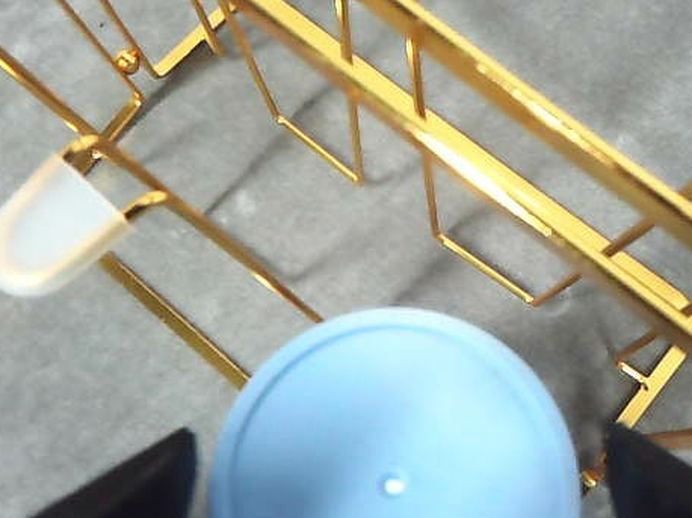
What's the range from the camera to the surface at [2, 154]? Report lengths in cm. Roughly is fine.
It's roughly 29 cm from the lens.
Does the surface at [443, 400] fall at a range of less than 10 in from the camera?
yes
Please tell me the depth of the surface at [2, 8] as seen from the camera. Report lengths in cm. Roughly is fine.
I'd say 31 cm.
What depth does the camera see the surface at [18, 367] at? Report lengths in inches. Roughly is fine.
11 in or so.
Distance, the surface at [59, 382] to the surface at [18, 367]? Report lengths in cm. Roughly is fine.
I get 2 cm.
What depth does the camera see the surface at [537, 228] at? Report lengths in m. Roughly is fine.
The surface at [537, 228] sits about 0.08 m away.
